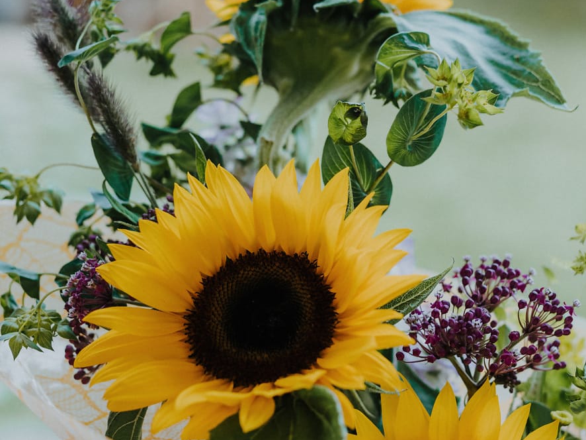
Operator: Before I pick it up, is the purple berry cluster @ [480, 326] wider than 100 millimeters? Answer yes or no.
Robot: No.
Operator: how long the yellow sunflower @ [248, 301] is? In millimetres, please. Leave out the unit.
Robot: 129
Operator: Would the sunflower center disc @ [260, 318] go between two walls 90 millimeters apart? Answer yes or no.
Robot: Yes.
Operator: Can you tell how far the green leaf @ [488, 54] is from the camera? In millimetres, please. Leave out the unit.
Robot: 633
